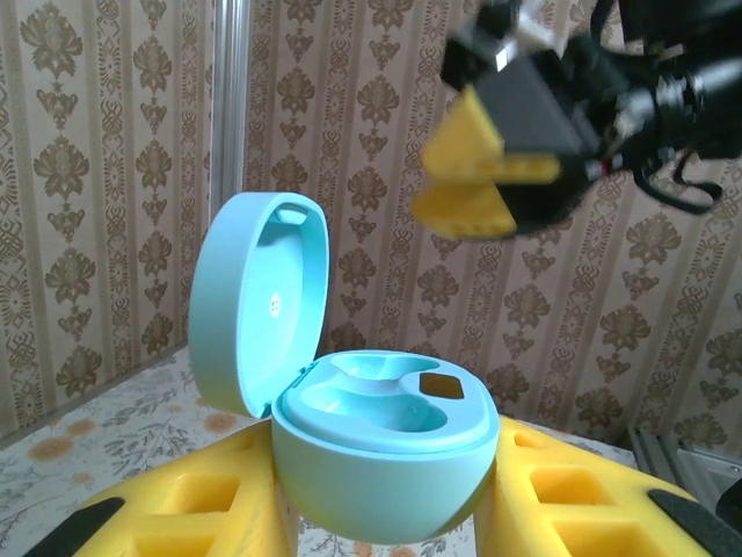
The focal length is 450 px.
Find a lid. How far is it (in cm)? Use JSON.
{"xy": [259, 293], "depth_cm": 9.2}
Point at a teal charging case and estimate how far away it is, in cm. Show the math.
Location: (385, 435)
Endpoints: (202, 244), (459, 523)
Size in pixels = √((459 - 202)² + (523 - 244)²) = 379 px
Physical size ≈ 5.7 cm
Depth = focal length · physical size / size in pixels = 450 · 5.7 / 379 = 6.8 cm
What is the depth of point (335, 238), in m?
0.774
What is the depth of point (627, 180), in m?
0.612
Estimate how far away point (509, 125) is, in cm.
19.8
